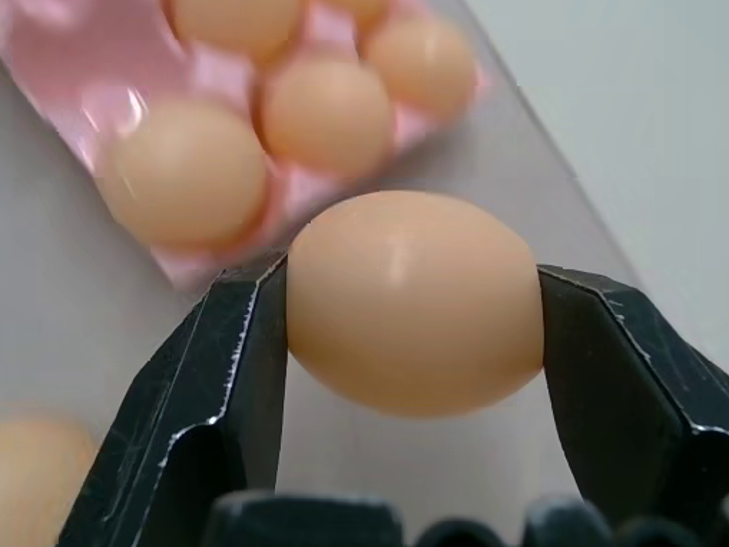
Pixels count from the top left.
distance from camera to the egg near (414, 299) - 8.9cm
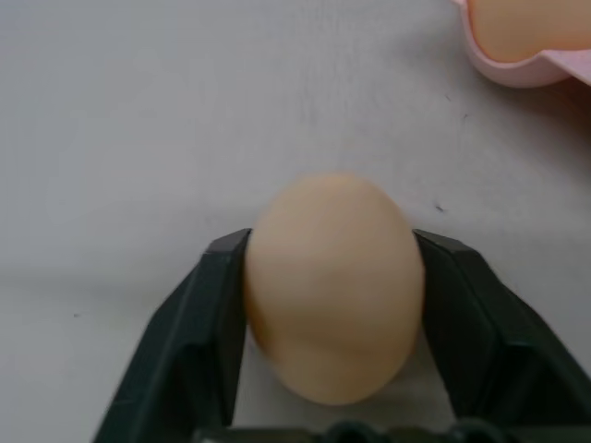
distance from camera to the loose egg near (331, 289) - 7.2cm
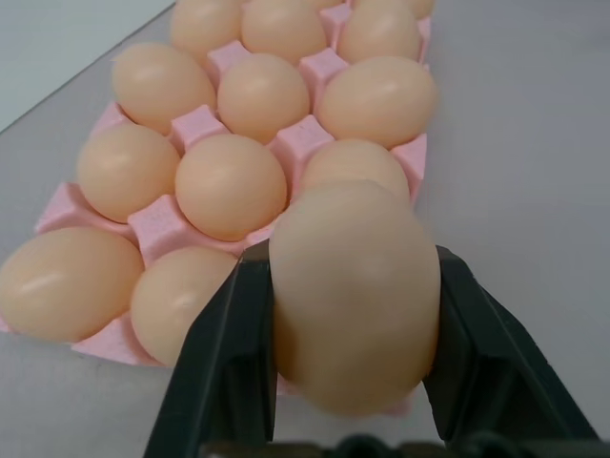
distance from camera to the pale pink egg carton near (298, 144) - 13.7cm
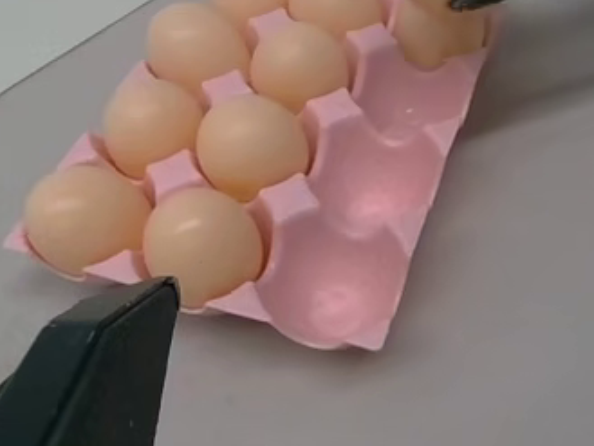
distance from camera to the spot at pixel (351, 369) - 23.0cm
